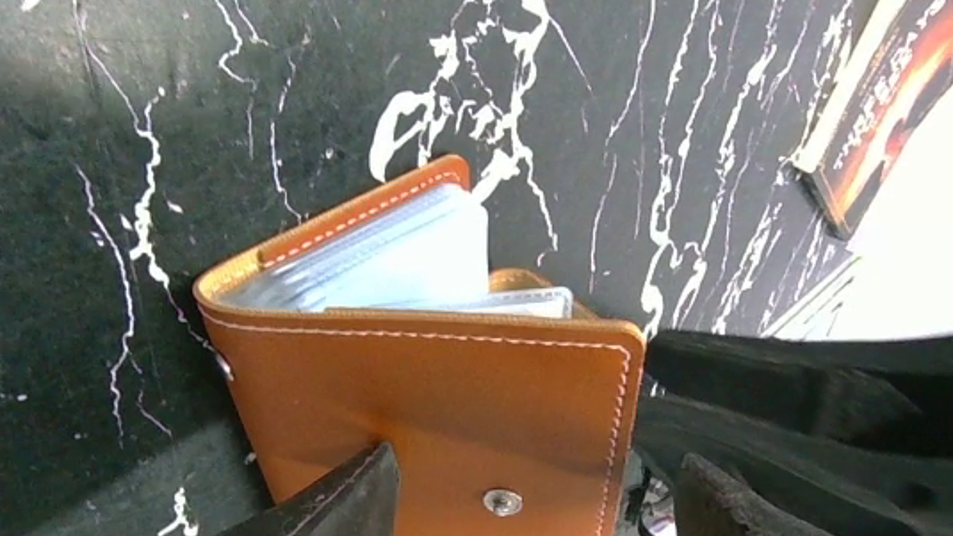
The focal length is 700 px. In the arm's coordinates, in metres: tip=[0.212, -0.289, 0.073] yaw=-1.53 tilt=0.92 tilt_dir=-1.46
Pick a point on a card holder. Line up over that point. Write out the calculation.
Card holder: at (503, 410)
Going straight down, the gripper lands at: (530, 460)
Offset right in the picture ≈ -0.003 m
Offset up in the picture ≈ 0.016 m
Picture right, in the arm's axes = (cos(yaw), sin(yaw)) = (cos(-1.53), sin(-1.53)) = (0.041, -0.999)
Picture up, in the arm's axes = (-sin(yaw), cos(yaw)) = (0.999, 0.041)
Move = offset right · picture right + offset up · picture up = -0.003 · (0.041, -0.999) + 0.016 · (0.999, 0.041) = (0.016, 0.004) m
Goal = tip + move = (0.212, -0.289) + (0.016, 0.004) = (0.228, -0.285) m
Length of the move = √(0.016² + 0.004²) = 0.016 m
Lined up to begin with (within 0.02 m)? 0.016 < 0.02, so yes
